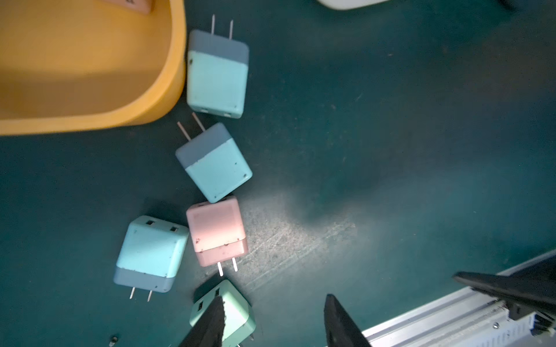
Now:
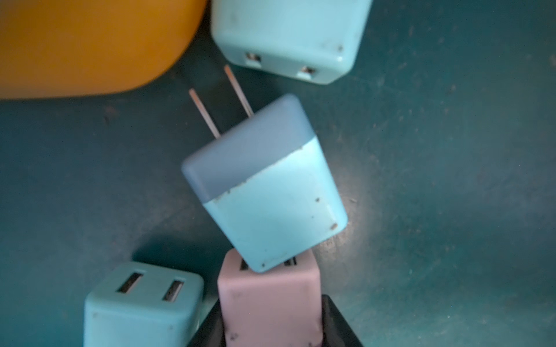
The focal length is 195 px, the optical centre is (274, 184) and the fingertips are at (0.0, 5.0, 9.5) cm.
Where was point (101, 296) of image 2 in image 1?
[139, 223]
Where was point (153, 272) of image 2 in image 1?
[160, 221]
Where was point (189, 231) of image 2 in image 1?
[174, 198]
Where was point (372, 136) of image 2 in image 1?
[264, 140]
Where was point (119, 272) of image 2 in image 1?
[142, 218]
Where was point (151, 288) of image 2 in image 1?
[162, 226]
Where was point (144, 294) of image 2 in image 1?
[160, 227]
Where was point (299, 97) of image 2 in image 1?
[223, 123]
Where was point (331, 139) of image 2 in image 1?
[245, 142]
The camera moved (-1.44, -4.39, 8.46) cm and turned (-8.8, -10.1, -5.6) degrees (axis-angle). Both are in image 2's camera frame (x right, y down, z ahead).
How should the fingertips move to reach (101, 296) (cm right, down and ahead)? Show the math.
Match in image 1: (139, 223)
Lens distortion: small
Without the rotation = (139, 223) rotated by (8.8, 10.1, 5.6) degrees = (185, 180)
Disparity in y = 180 − 296 = -116 px
Pixels from centre = 180 − 184 = -4 px
Depth = (focal length × move down − pixels from centre × move ahead) / disparity = (195 × (-4.39) − (-4) × 8.46) / (-116) = (-856.05 − (-33.84)) / (-116) = -822.21 / (-116) = 7.1 cm
Right of the camera ≈ -6.3 cm
Down from the camera ≈ 3.8 cm
Offset = (right, down, depth) − fingertips = (-6.3, 3.8, 7.1) − (0.0, 5.0, 9.5) = (-6.3, -1.2, -2.4) cm
Between the fingers? no
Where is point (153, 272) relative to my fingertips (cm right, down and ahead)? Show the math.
Match in image 1: (160, 221)
Lens distortion: small
Without the rotation = (160, 221) rotated by (8.8, 10.1, 5.6) degrees = (202, 180)
Disparity in y = 180 − 272 = -92 px
Pixels from centre = 180 − 184 = -4 px
Depth = (focal length × move down − pixels from centre × move ahead) / disparity = (195 × (-4.39) − (-4) × 8.46) / (-92) = (-856.05 − (-33.84)) / (-92) = -822.21 / (-92) = 8.9 cm
Right of the camera ≈ -5.6 cm
Down from the camera ≈ 3.8 cm
Offset = (right, down, depth) − fingertips = (-5.6, 3.8, 8.9) − (0.0, 5.0, 9.5) = (-5.6, -1.2, -0.6) cm
Between the fingers? no
